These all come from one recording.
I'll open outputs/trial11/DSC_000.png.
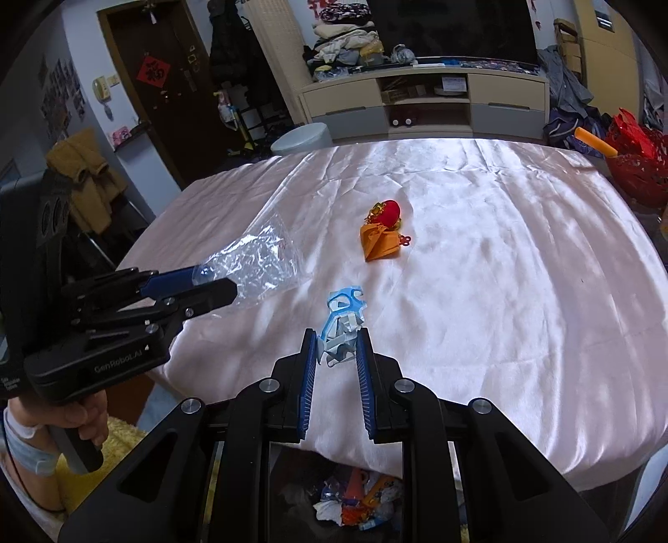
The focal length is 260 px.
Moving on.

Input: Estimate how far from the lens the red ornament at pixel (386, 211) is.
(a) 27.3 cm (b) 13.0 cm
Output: (a) 27.3 cm
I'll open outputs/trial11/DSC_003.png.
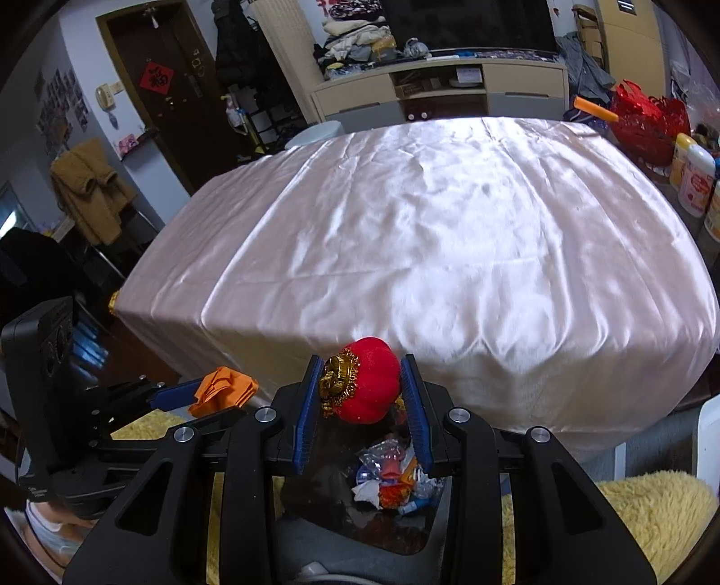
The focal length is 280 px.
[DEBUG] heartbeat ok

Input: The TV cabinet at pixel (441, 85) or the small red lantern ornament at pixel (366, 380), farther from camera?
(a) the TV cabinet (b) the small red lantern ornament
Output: (a) the TV cabinet
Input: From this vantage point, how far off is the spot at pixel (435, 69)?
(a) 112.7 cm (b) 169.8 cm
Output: (a) 112.7 cm
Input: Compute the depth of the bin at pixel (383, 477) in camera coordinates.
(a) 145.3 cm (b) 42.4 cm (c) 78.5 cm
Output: (b) 42.4 cm
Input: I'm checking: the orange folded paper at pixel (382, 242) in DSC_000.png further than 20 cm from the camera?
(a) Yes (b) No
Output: (a) Yes
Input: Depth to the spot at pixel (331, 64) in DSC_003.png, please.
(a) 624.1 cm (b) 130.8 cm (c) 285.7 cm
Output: (b) 130.8 cm
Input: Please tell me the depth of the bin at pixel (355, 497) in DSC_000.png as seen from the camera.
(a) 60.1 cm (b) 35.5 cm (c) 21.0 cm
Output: (b) 35.5 cm
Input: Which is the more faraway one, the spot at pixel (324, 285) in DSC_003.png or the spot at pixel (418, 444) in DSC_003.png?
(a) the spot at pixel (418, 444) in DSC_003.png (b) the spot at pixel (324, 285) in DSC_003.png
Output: (b) the spot at pixel (324, 285) in DSC_003.png
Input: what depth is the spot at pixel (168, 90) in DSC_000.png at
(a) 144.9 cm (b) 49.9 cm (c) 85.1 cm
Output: (a) 144.9 cm
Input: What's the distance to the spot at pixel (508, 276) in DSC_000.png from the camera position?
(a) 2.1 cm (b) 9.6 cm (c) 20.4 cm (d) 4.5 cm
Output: (c) 20.4 cm
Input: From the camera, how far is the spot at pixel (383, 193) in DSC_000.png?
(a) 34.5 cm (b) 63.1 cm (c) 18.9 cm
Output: (a) 34.5 cm
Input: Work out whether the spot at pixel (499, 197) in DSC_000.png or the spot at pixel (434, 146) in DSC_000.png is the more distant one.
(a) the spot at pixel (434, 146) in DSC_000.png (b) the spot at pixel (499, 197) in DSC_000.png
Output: (a) the spot at pixel (434, 146) in DSC_000.png
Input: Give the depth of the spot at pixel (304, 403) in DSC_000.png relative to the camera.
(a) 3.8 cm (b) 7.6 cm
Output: (b) 7.6 cm
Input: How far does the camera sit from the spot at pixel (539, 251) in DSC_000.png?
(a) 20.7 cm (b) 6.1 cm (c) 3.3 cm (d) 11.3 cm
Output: (a) 20.7 cm
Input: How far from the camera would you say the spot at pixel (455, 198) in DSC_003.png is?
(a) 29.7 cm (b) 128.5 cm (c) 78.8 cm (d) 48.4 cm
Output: (a) 29.7 cm
